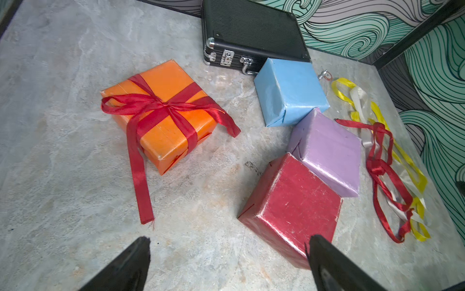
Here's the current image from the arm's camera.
Q: Move the end effector until it points at the tied red ribbon bow at (161, 104) — how far in each direction, sideways and vertical? Round it.
A: left: 10cm, up: 3cm
Q: Approach-axis distance from fingertips to the tied red ribbon bow at (161, 104), please. Round it.
A: about 19cm
